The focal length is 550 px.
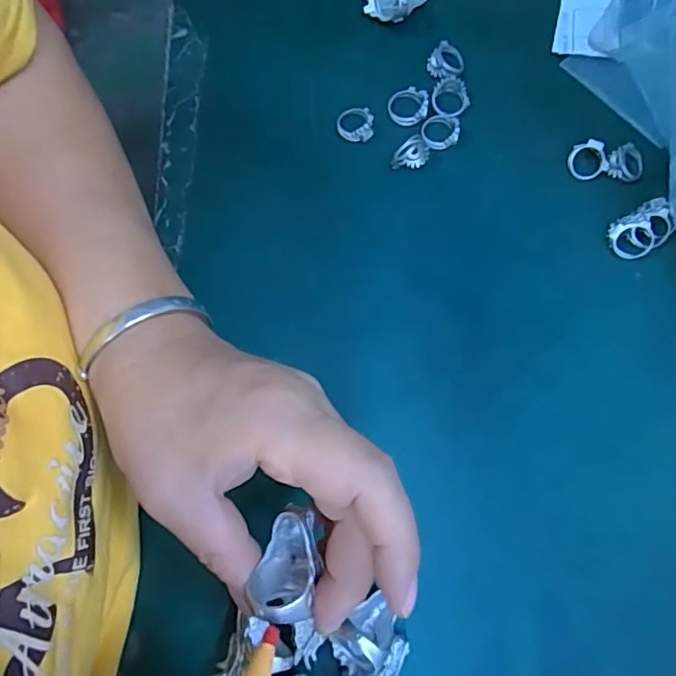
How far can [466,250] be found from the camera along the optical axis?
0.310 meters

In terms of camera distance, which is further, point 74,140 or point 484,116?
point 484,116

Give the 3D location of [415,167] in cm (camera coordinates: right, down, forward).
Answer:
(4.5, -9.9, 31.9)

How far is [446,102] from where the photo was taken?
0.328 meters

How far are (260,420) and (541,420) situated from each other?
18.0cm

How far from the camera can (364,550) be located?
178mm

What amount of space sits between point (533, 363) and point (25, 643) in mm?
253

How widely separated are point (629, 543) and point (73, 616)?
25.4cm

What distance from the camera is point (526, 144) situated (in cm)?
32.4

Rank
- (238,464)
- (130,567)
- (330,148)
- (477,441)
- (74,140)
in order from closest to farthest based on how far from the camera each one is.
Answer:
(238,464) < (74,140) < (130,567) < (477,441) < (330,148)

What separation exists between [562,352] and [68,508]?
0.244 metres

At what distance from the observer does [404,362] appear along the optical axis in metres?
0.296

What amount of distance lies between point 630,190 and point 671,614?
0.226 metres

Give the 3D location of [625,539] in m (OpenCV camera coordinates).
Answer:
(0.145, 0.101, 0.276)

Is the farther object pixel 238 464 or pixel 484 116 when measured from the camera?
pixel 484 116

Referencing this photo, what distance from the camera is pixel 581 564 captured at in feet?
0.902

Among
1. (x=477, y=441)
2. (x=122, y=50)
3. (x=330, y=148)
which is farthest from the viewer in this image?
(x=122, y=50)

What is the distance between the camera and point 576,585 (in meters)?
0.273

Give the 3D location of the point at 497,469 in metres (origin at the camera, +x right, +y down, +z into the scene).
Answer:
(0.083, 0.068, 0.286)

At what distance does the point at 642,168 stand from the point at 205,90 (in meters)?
0.263

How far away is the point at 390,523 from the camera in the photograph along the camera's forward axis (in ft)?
0.517

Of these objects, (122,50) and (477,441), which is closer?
(477,441)

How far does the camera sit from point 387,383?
11.57 inches
